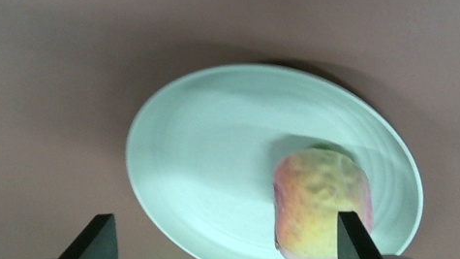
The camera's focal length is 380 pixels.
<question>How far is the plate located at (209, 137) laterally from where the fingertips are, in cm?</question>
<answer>2.1 centimeters to the left.</answer>
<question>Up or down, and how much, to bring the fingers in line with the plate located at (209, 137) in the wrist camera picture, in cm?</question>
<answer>0.3 centimeters up.</answer>
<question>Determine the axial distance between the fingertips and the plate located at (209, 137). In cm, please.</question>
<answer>12.9 centimeters.</answer>
